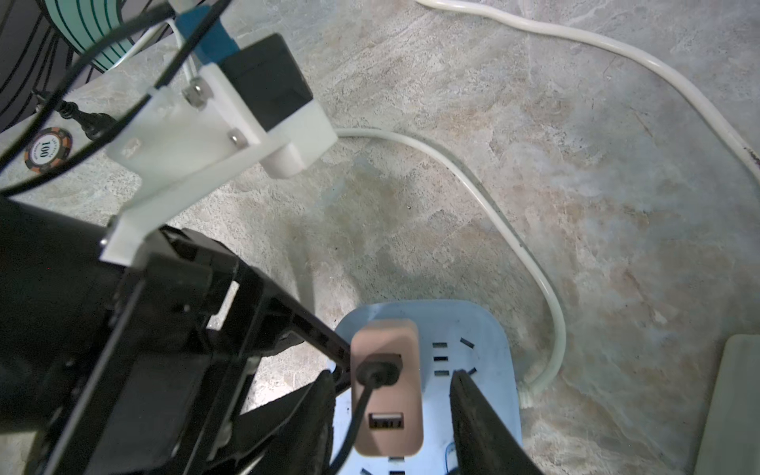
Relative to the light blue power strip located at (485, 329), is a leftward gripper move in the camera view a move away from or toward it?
Away from
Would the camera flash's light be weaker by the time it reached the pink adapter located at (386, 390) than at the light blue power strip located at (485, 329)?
No
